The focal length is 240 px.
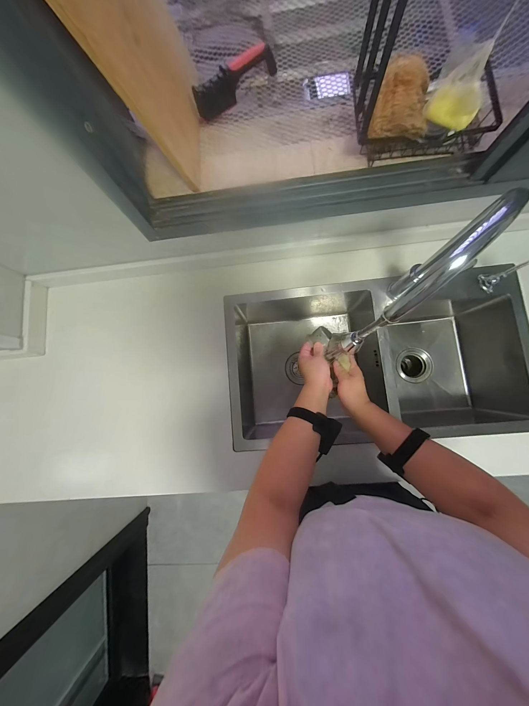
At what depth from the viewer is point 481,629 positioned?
170 millimetres

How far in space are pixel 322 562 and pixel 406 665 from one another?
8.0 centimetres

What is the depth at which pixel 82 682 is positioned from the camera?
1.005 metres

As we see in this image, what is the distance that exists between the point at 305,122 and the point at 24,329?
863 millimetres

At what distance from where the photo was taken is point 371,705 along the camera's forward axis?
15.1 cm

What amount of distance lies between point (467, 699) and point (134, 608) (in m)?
1.634

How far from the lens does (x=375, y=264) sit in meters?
0.619

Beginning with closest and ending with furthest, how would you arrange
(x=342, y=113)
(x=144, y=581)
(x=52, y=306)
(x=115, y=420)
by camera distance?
(x=342, y=113), (x=52, y=306), (x=115, y=420), (x=144, y=581)

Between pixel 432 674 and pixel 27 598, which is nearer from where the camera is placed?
pixel 432 674

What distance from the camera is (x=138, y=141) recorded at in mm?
531

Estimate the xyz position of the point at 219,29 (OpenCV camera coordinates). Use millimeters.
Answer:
(-114, -815, 601)

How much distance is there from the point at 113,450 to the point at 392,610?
92.6 centimetres

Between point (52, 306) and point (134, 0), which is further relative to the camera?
point (52, 306)

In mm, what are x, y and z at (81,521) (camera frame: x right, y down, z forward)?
(-653, 602, 851)

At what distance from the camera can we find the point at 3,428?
2.078ft

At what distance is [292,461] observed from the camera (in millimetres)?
384

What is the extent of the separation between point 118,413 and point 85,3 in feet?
2.970

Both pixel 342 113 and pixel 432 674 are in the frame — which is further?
pixel 342 113

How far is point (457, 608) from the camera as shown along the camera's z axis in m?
0.182

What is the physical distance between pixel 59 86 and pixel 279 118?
0.438 meters

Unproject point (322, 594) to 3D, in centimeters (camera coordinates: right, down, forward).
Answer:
(5.1, 21.1, 20.8)

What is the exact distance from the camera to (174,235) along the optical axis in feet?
1.802

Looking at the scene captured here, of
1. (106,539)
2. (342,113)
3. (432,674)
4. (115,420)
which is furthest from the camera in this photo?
(106,539)
